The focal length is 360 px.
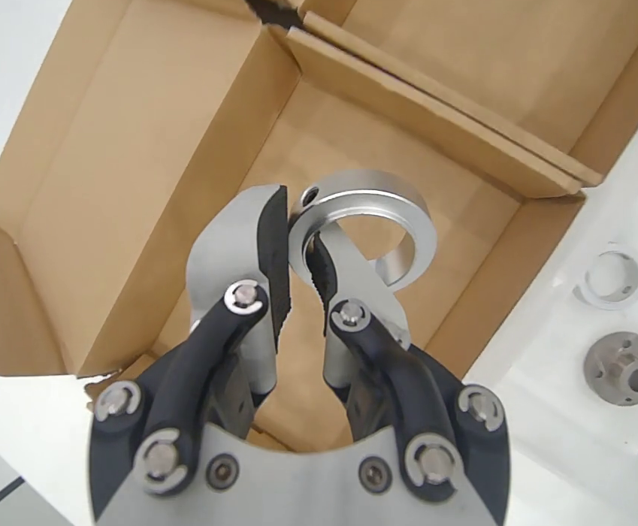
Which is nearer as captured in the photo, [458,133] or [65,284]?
[458,133]

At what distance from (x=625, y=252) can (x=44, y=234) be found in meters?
0.511

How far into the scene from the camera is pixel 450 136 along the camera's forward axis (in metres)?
0.241

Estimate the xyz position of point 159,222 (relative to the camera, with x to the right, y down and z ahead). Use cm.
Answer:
(-11.7, -2.9, 25.6)

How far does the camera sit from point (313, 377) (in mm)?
318

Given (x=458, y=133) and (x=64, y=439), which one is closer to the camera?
(x=458, y=133)

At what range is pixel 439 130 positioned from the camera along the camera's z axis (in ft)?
0.789

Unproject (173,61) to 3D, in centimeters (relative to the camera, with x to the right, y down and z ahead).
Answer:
(-11.8, -16.2, 26.6)

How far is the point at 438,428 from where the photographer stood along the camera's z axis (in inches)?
2.73

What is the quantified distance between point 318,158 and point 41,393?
38.4 centimetres

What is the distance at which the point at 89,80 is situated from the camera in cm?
33.6

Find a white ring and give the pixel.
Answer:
(610, 280)

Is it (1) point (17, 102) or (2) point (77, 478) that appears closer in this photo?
(2) point (77, 478)

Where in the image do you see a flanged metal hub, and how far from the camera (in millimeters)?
(623,366), 263 millimeters

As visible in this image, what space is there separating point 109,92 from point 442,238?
1.091ft

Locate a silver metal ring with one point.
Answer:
(370, 207)

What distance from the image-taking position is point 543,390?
29.4cm

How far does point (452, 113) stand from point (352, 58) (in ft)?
0.237

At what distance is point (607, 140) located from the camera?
223 millimetres

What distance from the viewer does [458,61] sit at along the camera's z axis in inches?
10.48
